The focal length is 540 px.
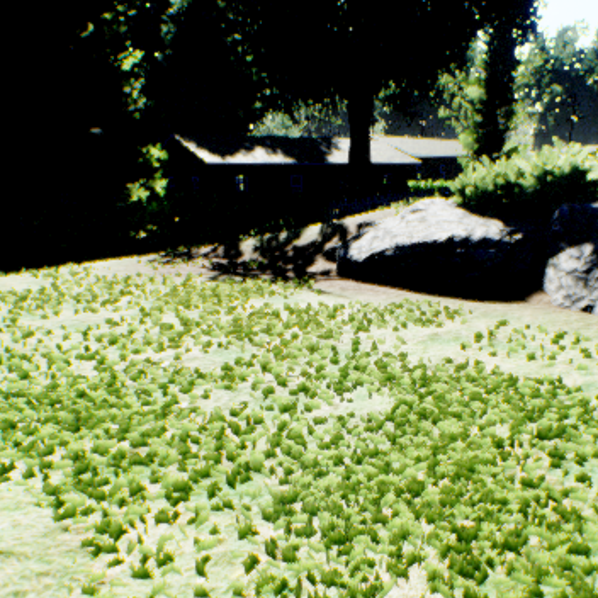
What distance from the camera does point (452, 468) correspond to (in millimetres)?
3387

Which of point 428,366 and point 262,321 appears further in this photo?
point 262,321

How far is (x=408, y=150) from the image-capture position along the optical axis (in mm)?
64056

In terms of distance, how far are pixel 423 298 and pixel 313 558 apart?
6.50m

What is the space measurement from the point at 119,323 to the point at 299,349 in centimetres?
289

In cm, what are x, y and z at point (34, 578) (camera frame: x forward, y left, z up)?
(265, 131, -139)

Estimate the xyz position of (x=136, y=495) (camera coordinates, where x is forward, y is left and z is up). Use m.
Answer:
(3.40, 1.02, -1.25)

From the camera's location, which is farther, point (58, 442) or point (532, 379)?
point (532, 379)

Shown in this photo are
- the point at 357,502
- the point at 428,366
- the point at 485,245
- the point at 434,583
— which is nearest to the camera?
the point at 434,583

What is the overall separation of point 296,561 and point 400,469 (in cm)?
109

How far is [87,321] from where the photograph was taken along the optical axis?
793 centimetres

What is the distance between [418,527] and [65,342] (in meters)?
5.44

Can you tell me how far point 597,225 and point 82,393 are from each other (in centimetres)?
743

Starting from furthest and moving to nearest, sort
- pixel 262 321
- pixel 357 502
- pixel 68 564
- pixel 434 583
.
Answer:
pixel 262 321
pixel 357 502
pixel 68 564
pixel 434 583

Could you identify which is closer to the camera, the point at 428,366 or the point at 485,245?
the point at 428,366

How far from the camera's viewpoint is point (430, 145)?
232 ft

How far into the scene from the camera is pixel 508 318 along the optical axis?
728 cm

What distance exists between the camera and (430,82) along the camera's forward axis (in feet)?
160

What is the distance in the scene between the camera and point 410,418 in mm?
4215

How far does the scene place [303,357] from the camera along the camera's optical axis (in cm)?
598

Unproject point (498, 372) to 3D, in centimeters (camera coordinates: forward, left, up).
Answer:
(509, -195, -72)

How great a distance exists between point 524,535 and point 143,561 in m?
2.01

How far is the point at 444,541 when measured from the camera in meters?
2.74
